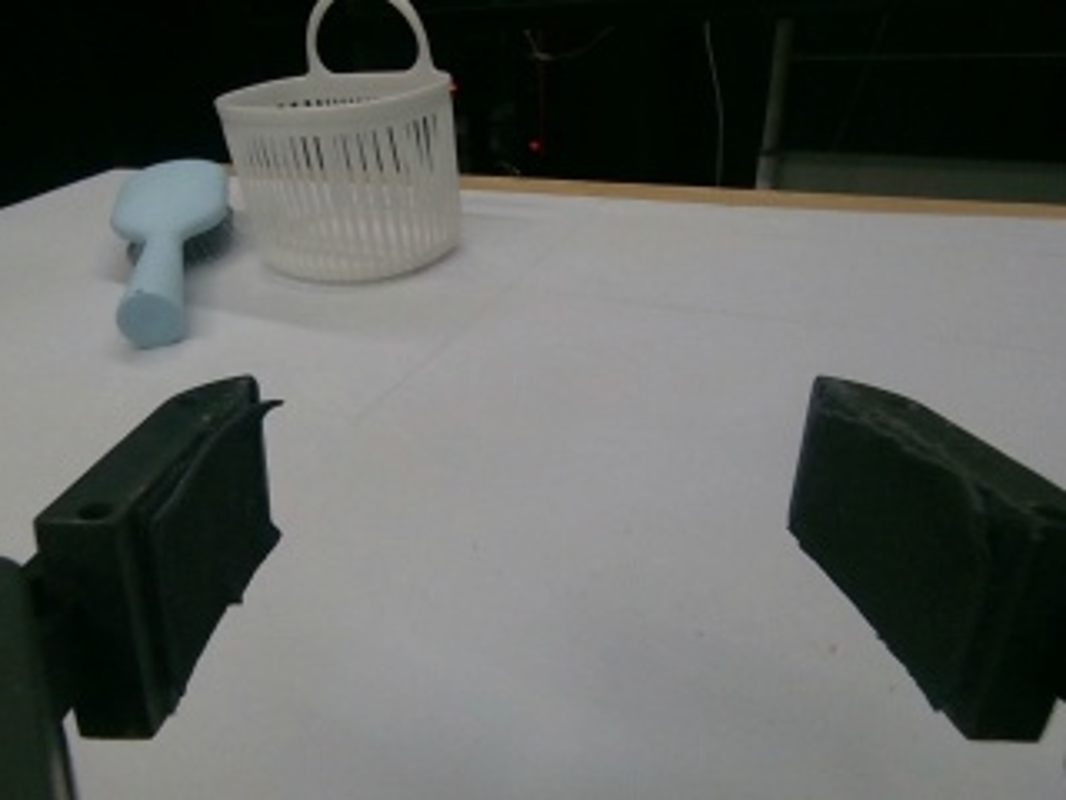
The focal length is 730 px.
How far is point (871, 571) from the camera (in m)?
0.083
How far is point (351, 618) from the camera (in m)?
0.199
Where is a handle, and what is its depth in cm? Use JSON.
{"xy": [151, 318], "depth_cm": 34.8}
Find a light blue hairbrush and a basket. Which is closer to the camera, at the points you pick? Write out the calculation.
Light blue hairbrush: pixel (171, 218), depth ≈ 43.0 cm
Basket: pixel (338, 138), depth ≈ 34.9 cm
Depths: 34.9 < 43.0
Closer: basket
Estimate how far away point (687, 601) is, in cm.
19.3
